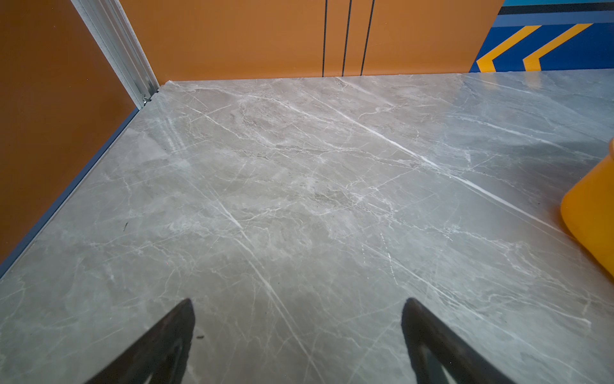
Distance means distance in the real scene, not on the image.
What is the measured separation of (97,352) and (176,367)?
108mm

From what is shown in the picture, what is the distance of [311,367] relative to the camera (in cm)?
13.1

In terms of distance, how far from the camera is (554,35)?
0.36 metres

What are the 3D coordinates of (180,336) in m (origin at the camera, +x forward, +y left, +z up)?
(0.081, 0.046, -0.052)

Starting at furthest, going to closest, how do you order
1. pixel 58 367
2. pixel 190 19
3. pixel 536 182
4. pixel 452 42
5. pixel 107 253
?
pixel 452 42 → pixel 190 19 → pixel 536 182 → pixel 107 253 → pixel 58 367

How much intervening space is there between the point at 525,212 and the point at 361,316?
180 mm

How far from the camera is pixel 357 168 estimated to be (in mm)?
236

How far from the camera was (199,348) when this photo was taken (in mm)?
138

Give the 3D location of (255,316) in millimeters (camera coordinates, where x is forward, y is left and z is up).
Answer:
(149, 32, -82)

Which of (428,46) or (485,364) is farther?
(428,46)

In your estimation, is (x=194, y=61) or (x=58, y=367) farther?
(x=194, y=61)

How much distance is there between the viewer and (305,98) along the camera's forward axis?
33.5cm

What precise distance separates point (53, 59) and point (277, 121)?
11.18 inches

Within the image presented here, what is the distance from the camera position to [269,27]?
35.7 cm

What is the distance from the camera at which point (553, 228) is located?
0.603ft

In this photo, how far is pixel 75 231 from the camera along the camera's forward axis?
7.68 inches

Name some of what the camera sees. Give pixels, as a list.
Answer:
- bin (591,213)

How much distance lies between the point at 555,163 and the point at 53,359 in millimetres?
460
